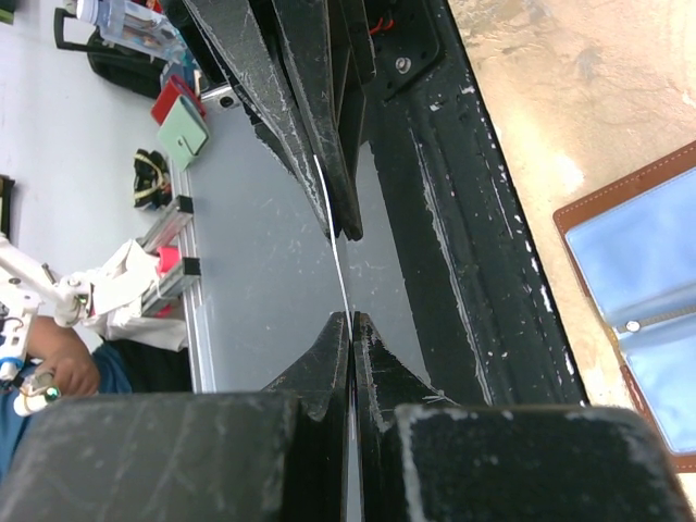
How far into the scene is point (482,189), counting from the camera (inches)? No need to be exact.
In camera coordinates, point (482,189) has a depth of 12 inches.

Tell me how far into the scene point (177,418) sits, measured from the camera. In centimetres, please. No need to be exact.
The distance between the lens and point (177,418) is 3 centimetres.

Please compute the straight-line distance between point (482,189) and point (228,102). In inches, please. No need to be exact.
The vector from point (482,189) to point (228,102) has a length of 8 inches.

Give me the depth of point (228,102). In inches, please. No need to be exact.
Point (228,102) is at a depth of 7 inches.

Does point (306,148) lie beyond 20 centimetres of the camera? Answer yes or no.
No.

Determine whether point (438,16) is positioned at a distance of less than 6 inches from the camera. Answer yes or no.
No.

